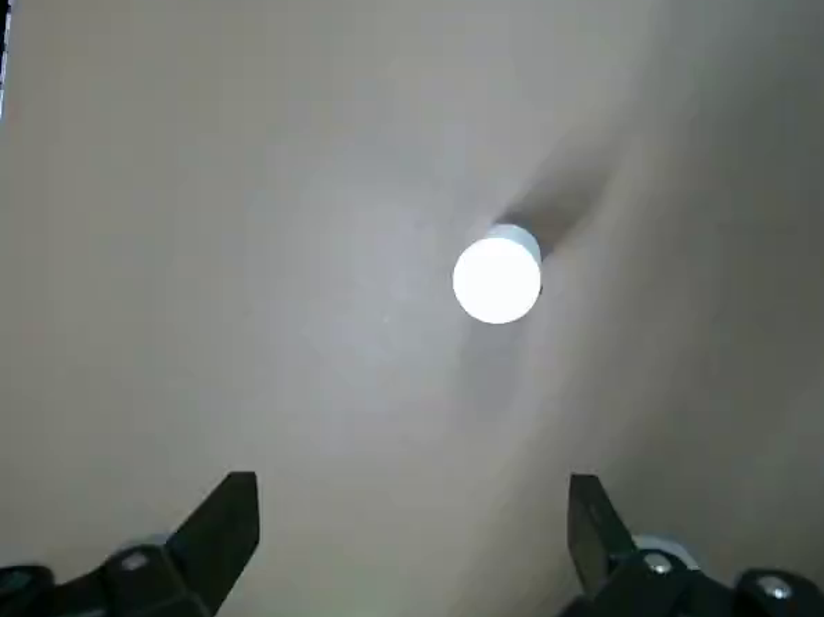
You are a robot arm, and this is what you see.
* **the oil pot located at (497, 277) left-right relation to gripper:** Right.
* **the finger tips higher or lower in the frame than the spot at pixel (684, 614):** Higher.
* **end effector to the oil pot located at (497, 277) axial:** 8.7 in.
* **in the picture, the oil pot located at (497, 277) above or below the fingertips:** Above.
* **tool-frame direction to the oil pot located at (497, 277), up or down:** Up.
